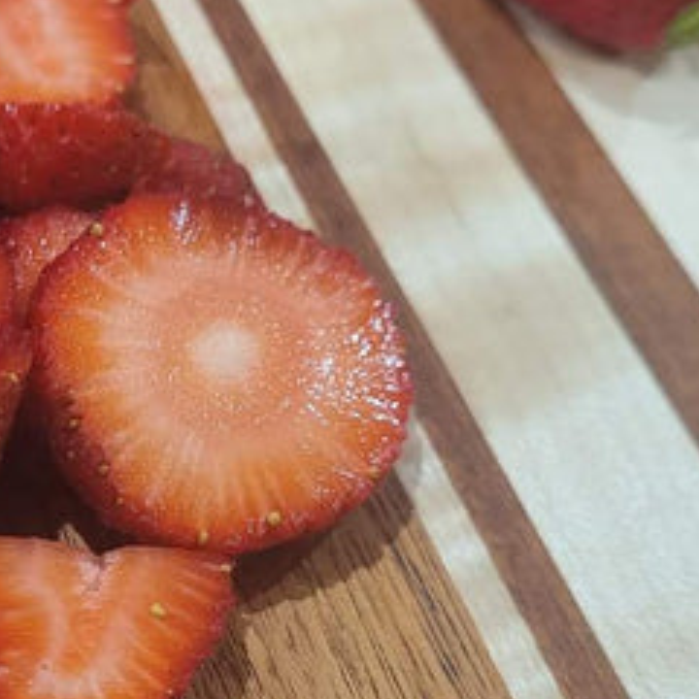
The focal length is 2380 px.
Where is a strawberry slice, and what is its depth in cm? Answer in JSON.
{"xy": [216, 374], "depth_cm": 23.7}
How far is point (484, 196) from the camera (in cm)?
27.8
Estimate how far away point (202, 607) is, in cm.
22.6
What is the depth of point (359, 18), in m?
0.291
